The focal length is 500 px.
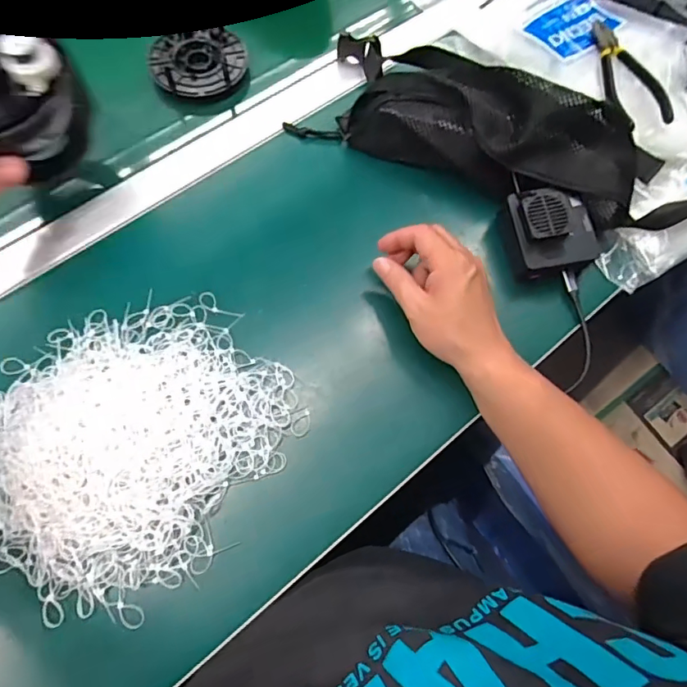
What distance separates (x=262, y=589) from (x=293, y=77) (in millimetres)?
529

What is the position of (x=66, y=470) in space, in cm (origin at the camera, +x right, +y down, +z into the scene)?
(-19.8, 9.1, 36.2)

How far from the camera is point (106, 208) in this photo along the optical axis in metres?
0.530

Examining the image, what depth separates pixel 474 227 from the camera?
0.520 meters

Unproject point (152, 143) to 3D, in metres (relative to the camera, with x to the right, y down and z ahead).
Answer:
(-0.209, -0.218, 0.552)

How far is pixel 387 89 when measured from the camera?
489 mm

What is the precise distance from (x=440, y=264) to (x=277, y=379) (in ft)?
0.549

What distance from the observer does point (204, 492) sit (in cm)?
39.4

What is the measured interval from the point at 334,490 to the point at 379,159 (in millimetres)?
333

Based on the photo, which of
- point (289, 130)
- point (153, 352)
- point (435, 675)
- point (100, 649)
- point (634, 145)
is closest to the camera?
point (435, 675)

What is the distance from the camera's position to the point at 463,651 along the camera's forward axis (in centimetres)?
25.2

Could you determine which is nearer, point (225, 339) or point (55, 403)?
point (55, 403)

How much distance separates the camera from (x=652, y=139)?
484mm

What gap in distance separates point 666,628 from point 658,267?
0.329 m

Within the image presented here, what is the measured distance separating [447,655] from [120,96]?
1.875 feet

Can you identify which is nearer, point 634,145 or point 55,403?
point 55,403

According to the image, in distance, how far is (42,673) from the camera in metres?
0.349

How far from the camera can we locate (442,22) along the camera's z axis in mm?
594

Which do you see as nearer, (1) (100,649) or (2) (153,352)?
(1) (100,649)

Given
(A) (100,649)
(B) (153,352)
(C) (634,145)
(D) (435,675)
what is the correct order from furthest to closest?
(C) (634,145)
(B) (153,352)
(A) (100,649)
(D) (435,675)

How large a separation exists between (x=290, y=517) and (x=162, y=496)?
0.100m

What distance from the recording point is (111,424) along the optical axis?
1.236 feet

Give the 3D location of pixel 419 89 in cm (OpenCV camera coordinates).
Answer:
(7.2, -24.0, 47.8)
